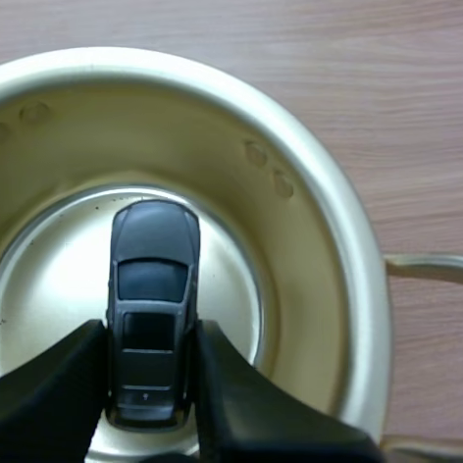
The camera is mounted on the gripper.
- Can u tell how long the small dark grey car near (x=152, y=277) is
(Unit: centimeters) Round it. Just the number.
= 7
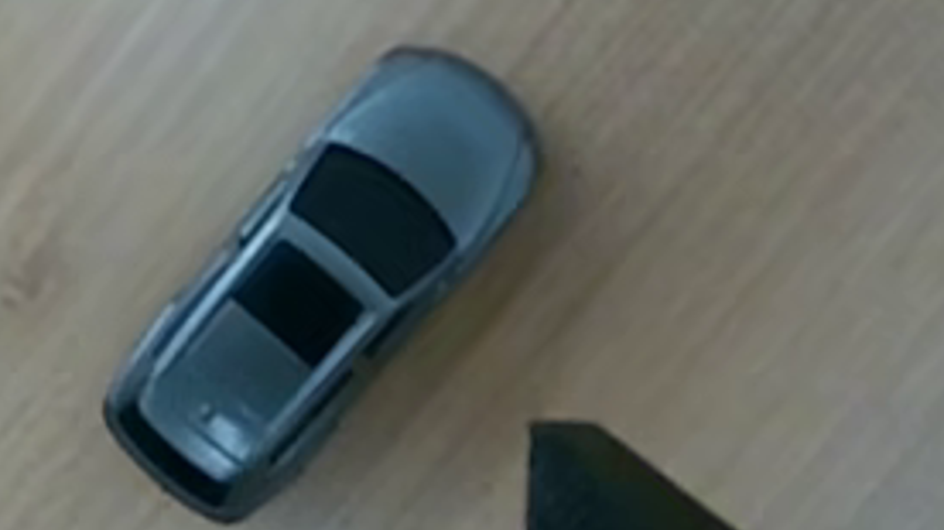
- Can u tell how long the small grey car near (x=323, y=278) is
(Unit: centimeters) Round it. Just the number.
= 7
